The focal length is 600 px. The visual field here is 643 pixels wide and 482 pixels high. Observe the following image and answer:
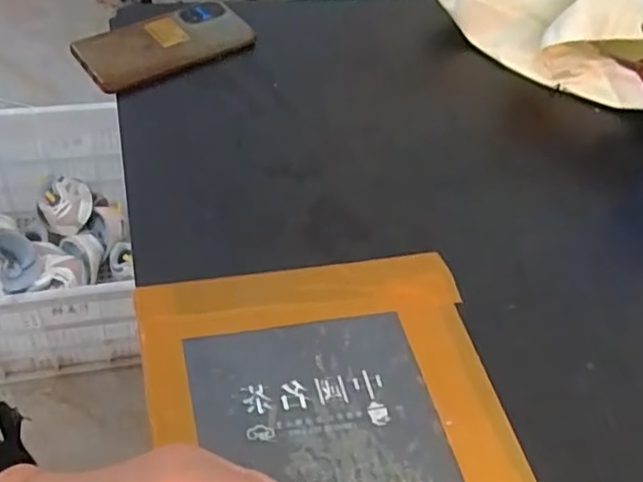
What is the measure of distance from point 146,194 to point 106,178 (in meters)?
0.83

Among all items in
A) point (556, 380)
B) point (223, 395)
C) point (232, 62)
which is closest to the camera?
point (223, 395)

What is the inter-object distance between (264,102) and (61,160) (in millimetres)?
773

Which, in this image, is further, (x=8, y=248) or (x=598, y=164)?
(x=8, y=248)

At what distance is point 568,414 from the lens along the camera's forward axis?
1.338ft

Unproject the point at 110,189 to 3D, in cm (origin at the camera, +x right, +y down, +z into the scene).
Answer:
(-44.8, -10.9, 120.4)

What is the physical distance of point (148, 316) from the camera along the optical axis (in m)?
0.38

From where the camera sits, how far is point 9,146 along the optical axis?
1.10m

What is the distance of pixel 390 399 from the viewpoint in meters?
0.38

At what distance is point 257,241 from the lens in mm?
434

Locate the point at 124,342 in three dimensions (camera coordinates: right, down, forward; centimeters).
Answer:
(-35.8, 18.4, 105.4)

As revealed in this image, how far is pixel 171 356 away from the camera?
1.209ft

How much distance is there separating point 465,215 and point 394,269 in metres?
0.08

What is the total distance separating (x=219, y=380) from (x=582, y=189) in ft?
1.16

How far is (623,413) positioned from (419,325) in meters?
0.13

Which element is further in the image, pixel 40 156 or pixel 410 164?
pixel 40 156

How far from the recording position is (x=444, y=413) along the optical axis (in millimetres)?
382

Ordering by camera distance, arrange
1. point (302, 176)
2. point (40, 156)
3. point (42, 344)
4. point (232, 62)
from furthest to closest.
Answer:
point (40, 156), point (42, 344), point (232, 62), point (302, 176)

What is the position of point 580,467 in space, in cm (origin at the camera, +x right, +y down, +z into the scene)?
(14.6, 13.0, 39.0)

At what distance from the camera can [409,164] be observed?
0.51 m

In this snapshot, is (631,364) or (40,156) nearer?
(631,364)

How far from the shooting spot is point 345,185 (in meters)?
0.49

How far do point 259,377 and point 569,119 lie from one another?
412 mm
